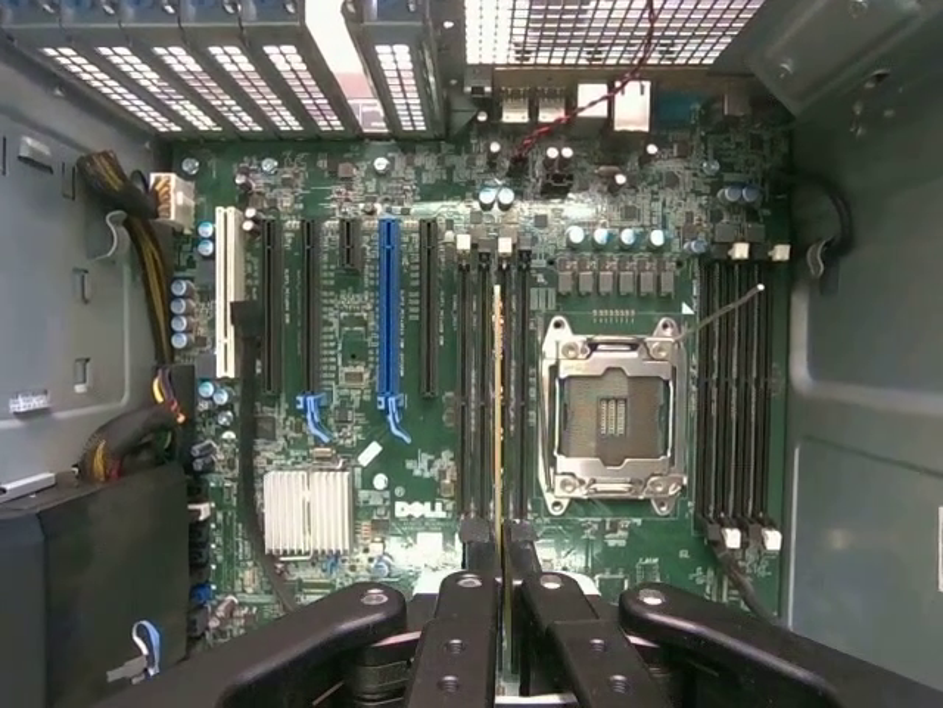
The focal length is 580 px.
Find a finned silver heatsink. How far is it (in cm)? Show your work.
Position in the image: (310, 505)
Edge pixels: (264, 513), (351, 513)
Span in pixels = 351 − 264 = 87 px
Real span ≈ 4.5 cm
Depth = focal length × real span / span in pixels = 580 × 4.5 / 87 = 30.0 cm
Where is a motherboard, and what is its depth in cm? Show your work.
Position in the image: (538, 338)
Edge pixels: (198, 388), (784, 353)
Span in pixels = √((784 − 198)² + (388 − 353)²) = 587 px
Real span ≈ 30.4 cm
Depth = focal length × real span / span in pixels = 580 × 30.4 / 587 = 30.0 cm
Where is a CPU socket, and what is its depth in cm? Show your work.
Position in the image: (613, 391)
Edge pixels: (613, 337), (613, 497)
Span in pixels = 497 − 337 = 160 px
Real span ≈ 8.3 cm
Depth = focal length × real span / span in pixels = 580 × 8.3 / 160 = 30.1 cm
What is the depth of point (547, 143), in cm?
29.9
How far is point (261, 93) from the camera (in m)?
0.245
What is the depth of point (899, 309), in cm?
22.7
